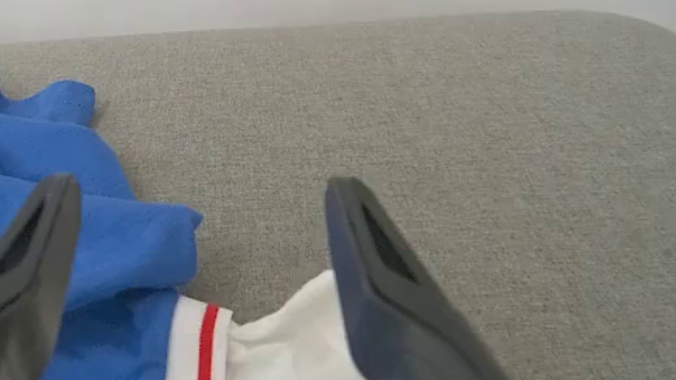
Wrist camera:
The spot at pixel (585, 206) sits 318mm from the camera.
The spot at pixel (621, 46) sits 444mm from the camera.
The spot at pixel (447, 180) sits 321mm from the camera.
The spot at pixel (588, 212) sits 315mm from the camera.
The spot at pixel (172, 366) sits 218mm from the camera.
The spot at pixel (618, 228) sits 310mm from the camera.
